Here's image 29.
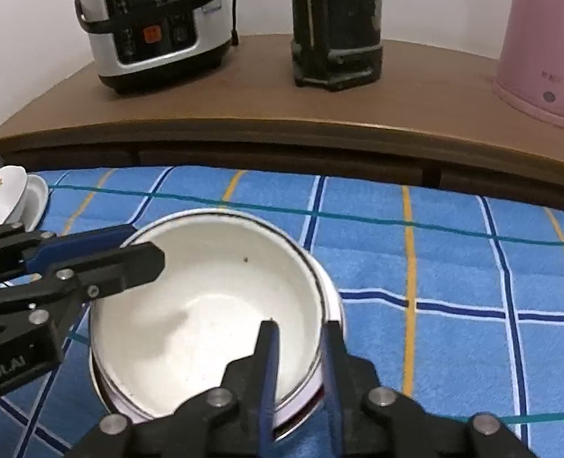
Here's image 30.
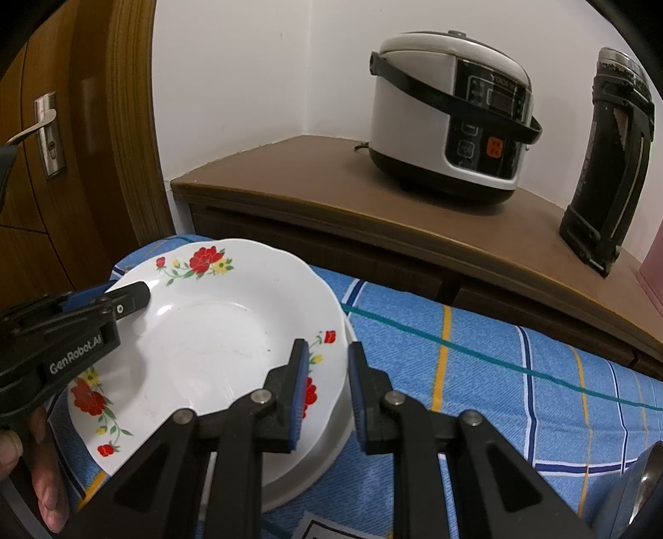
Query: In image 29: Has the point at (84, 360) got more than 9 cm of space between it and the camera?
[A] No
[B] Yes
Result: B
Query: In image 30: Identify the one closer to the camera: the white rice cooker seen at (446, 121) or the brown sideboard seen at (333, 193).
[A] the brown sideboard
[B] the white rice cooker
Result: B
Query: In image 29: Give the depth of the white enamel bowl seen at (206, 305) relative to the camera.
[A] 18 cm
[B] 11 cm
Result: A
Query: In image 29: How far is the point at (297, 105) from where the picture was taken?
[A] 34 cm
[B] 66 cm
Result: A
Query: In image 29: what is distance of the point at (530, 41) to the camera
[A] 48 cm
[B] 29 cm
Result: B
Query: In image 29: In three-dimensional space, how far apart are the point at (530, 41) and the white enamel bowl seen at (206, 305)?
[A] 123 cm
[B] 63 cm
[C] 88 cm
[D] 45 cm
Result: D
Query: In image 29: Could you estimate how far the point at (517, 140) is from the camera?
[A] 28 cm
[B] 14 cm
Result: A
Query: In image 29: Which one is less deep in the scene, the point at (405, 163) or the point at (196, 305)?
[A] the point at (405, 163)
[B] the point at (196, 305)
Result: B
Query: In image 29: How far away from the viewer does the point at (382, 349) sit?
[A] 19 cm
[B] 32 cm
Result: A
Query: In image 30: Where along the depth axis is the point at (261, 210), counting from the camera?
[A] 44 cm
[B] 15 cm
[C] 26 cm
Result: C
